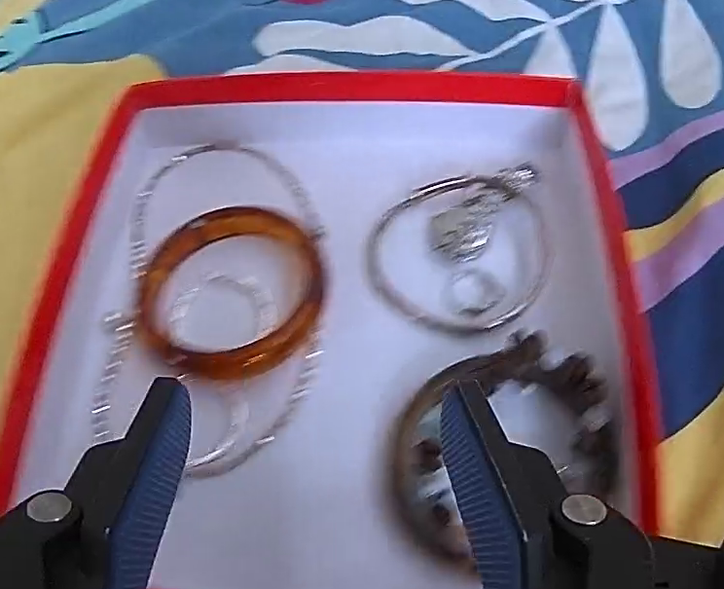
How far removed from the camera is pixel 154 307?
0.225 m

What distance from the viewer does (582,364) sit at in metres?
0.189

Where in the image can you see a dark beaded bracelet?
[589,446]

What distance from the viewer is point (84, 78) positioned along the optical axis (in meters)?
0.309

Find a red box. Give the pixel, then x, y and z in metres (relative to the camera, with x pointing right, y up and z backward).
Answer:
(361, 85), at (0.001, 0.089, -0.244)

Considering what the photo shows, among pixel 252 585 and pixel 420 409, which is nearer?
pixel 252 585

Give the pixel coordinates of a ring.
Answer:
[463, 263]

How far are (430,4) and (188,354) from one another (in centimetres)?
23.6

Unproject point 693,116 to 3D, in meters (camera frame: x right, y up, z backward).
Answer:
(0.163, 0.082, -0.250)

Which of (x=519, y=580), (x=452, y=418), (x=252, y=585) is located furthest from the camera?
(x=252, y=585)

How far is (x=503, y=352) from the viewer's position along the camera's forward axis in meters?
0.204

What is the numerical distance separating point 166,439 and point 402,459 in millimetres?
107

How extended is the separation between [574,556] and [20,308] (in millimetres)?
242

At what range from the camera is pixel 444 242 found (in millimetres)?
235

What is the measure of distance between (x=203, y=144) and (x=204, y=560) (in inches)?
7.35

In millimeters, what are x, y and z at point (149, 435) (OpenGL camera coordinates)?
(-35, -24, -95)

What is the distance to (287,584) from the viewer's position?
177 mm

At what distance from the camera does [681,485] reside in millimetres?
176

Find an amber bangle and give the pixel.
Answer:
[233, 292]

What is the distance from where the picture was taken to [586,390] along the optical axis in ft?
0.625

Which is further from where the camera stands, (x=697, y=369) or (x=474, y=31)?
(x=474, y=31)
